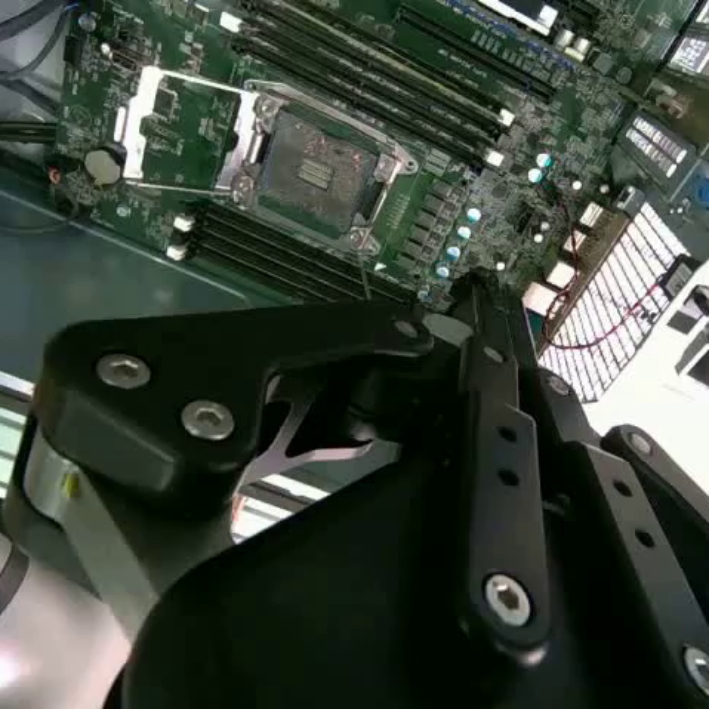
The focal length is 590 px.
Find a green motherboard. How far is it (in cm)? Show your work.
Position in the image: (318, 148)
Edges: (58, 153), (610, 153)
Size in pixels = 610 − 58 = 552 px
Actual size ≈ 31.9 cm
Depth = focal length × actual size ÷ size in pixels = 590 × 31.9 ÷ 552 = 34.1 cm
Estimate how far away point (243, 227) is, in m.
0.356
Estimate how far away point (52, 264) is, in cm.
31.7
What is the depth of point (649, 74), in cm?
30.5
